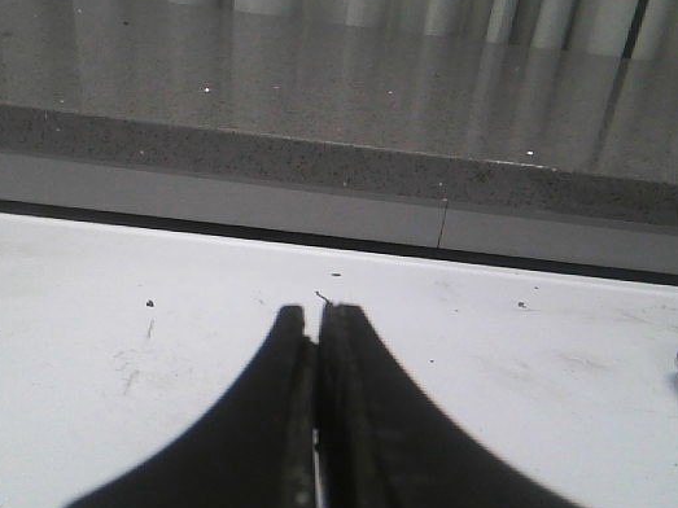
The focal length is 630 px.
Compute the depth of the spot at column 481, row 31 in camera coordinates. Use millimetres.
Around 1104 mm.
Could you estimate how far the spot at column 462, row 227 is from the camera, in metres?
Somewhere near 0.550 m.
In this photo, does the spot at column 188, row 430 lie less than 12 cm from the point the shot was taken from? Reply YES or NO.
YES
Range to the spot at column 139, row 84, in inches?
Estimated at 23.2 in.
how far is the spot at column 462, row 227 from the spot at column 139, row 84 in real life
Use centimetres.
roughly 32.7 cm
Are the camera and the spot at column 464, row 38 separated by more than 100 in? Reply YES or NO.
NO
